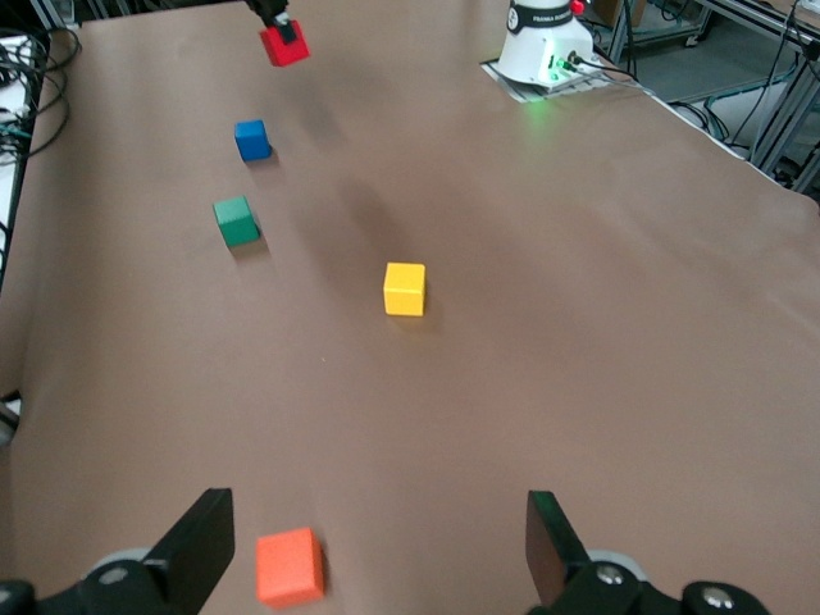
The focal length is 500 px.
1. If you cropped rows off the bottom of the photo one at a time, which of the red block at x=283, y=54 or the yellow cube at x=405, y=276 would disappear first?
the yellow cube
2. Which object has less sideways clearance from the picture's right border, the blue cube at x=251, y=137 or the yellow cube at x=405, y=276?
the yellow cube
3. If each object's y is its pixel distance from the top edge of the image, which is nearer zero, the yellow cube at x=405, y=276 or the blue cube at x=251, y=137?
the blue cube
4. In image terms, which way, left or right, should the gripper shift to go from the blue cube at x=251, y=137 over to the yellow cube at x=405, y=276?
right
